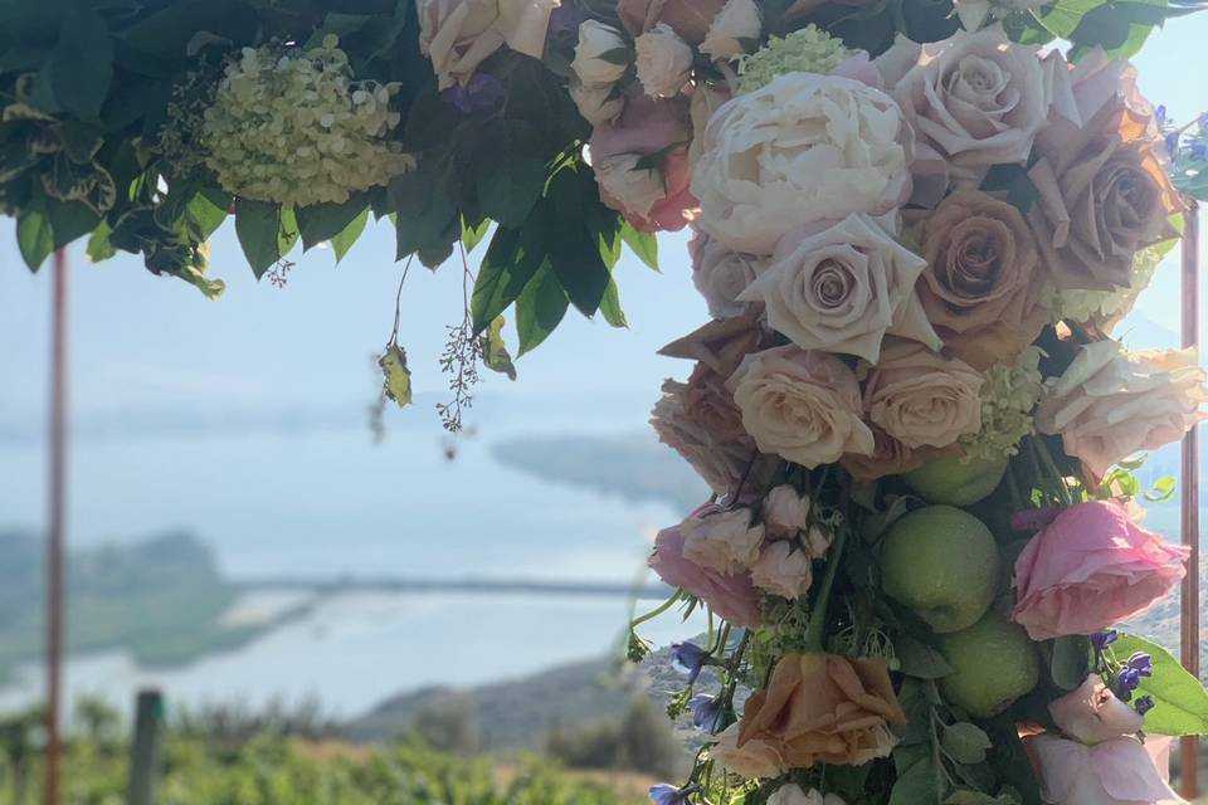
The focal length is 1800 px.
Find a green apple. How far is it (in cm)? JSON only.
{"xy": [941, 566], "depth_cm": 95.6}
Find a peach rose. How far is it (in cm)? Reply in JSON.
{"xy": [982, 279], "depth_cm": 93.4}
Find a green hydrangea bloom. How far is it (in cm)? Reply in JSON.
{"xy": [300, 127], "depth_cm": 110.2}
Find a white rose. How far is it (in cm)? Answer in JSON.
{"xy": [800, 159], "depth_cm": 92.4}
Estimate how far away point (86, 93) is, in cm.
113.8
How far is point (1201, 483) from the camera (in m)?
1.188
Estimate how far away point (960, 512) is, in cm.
98.2
